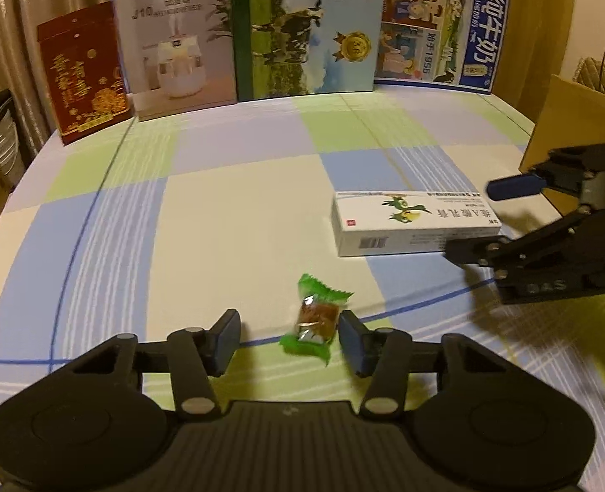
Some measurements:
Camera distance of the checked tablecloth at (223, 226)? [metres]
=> Somewhere near 0.227 m.
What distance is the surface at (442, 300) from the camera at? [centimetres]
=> It's roughly 19.0 cm from the lens.
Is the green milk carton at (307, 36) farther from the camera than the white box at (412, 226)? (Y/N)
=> Y
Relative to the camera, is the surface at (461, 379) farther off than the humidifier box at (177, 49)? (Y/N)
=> N
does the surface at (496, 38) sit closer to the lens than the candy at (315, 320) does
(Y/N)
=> N
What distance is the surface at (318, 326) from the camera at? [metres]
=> 0.164 m, roughly.
